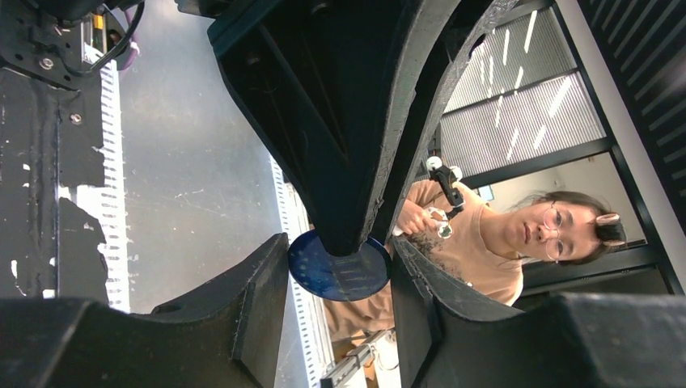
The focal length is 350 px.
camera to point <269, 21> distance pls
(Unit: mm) approx. 97 millimeters
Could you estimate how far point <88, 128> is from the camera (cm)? approx. 36.7 centimeters
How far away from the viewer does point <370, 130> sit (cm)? approx. 10.1 centimeters
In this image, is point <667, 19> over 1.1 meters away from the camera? yes
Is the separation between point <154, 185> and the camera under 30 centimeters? no
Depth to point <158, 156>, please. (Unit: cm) approx. 44.9 centimeters
